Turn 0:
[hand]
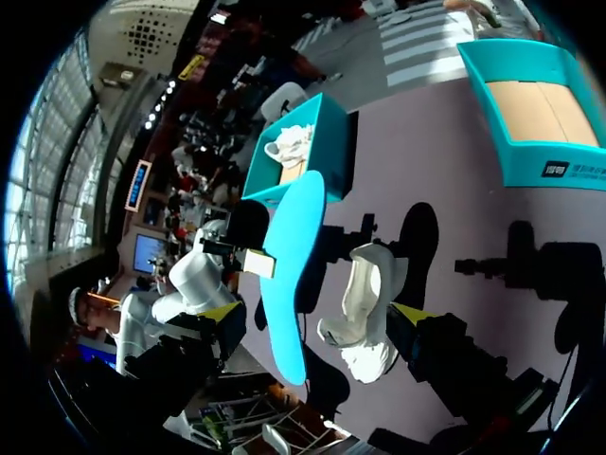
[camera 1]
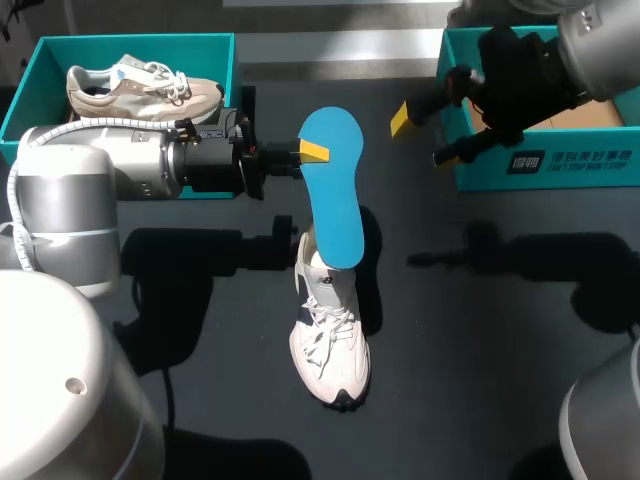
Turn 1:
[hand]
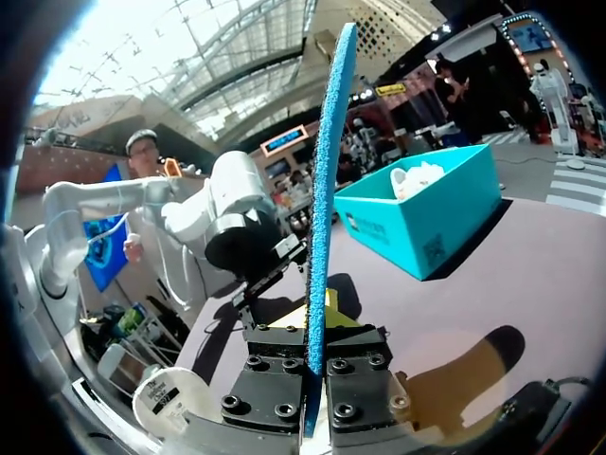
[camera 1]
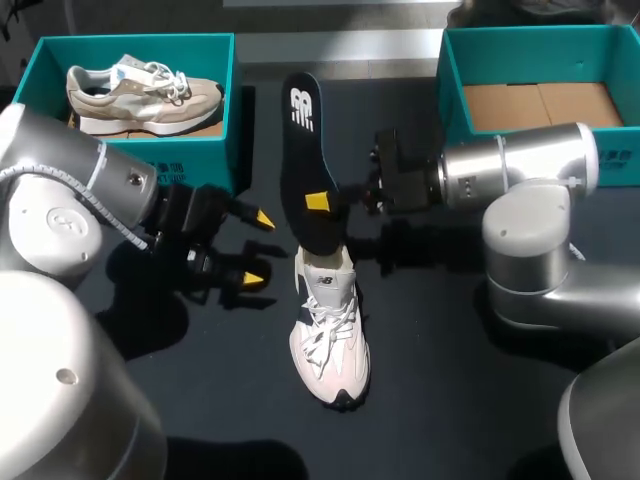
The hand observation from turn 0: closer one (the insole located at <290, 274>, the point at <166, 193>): The insole located at <290, 274>
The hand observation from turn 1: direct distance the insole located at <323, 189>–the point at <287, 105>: 7.02 m
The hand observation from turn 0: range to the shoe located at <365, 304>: 0.39 m
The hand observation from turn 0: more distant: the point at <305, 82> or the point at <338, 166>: The point at <305, 82>
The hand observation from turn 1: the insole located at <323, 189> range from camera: 0.07 m
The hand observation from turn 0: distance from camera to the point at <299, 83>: 2.39 m
